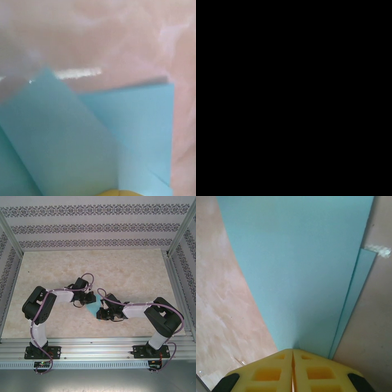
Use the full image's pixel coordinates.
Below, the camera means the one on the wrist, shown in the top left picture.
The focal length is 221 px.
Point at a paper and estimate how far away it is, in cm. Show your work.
Position in the image: (71, 146)
Endpoints: (24, 164), (97, 120)
Size in pixels = √((97 − 24)² + (164 − 120)²) = 85 px
True size ≈ 2.8 cm
Depth = focal length × true size ÷ size in pixels = 221 × 2.8 ÷ 85 = 7.3 cm
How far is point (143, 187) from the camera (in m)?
0.103
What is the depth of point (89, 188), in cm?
8.4
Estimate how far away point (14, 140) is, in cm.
6.5
